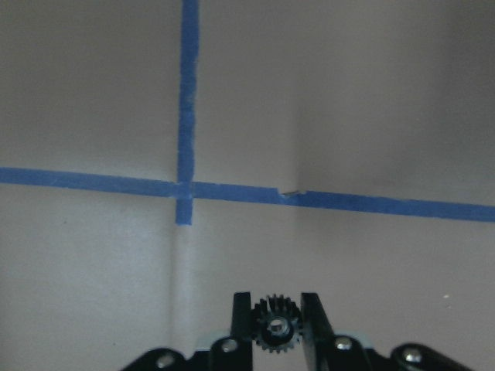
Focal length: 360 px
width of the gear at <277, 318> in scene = 0.02 m.
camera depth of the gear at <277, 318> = 0.14 m.
